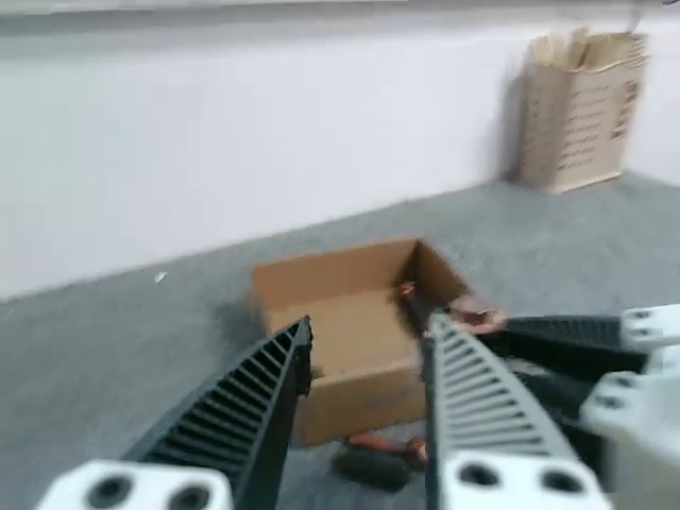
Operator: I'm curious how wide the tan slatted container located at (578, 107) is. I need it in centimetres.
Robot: approximately 14.7 centimetres
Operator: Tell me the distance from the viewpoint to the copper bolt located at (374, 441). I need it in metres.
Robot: approximately 0.299 metres
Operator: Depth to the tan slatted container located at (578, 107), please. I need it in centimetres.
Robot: approximately 57.0 centimetres
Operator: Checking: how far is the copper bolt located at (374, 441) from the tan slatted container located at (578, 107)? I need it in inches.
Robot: approximately 18.7 inches
